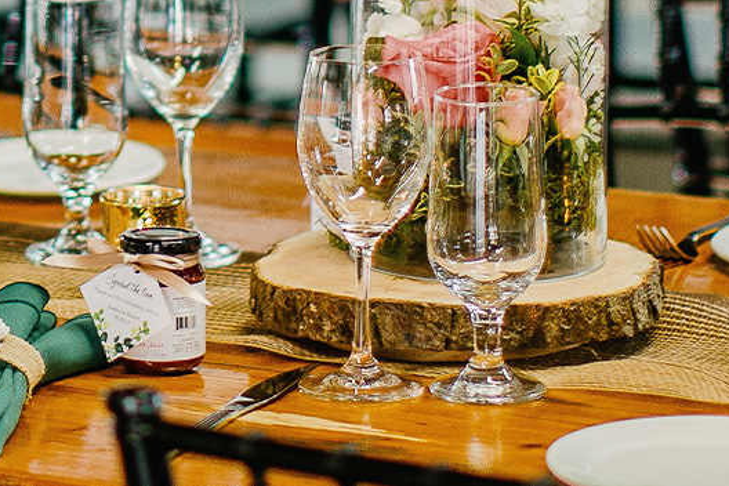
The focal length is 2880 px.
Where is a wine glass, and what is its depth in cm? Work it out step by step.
Position in the image: (361, 185)
Edges: (358, 50), (365, 401)
Apparent size = sqrt((365 - 358)^2 + (401 - 50)^2) = 351 px
Physical size ≈ 20.4 cm
Depth = focal length * physical size / apparent size = 2880 * 20.4 / 351 = 167.4 cm
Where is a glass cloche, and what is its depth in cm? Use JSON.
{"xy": [492, 3], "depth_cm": 175.8}
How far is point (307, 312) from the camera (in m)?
1.756
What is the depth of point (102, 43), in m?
1.932
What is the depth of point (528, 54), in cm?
175.6
